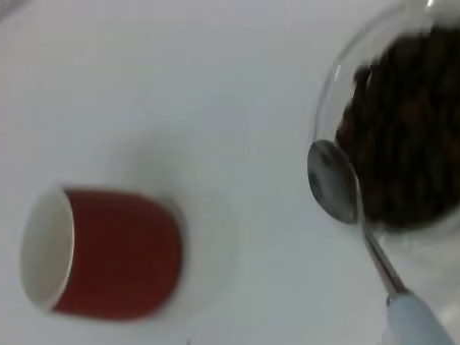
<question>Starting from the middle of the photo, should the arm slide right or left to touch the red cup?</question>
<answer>left</answer>
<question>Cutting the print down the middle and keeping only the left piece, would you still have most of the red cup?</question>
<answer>yes</answer>
